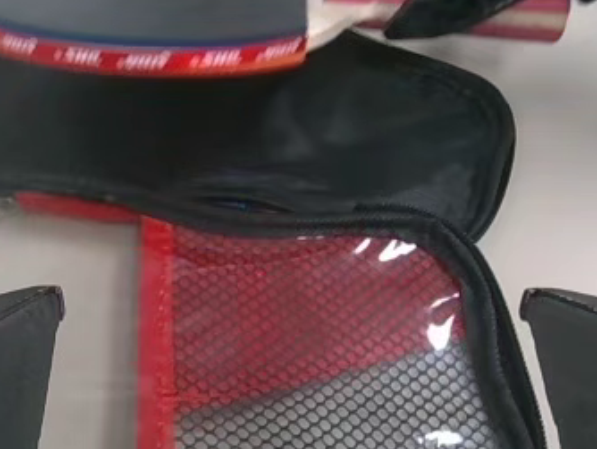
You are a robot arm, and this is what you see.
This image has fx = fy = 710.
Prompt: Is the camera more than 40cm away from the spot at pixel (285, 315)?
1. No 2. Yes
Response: 1.

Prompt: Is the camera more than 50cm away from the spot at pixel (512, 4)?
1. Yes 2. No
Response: 2.

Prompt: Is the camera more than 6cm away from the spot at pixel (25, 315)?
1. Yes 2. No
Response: 1.

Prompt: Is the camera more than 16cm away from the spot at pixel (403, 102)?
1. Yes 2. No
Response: 1.

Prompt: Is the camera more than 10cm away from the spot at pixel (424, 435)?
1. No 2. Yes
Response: 2.

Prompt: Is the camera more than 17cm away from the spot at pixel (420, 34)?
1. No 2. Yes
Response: 2.

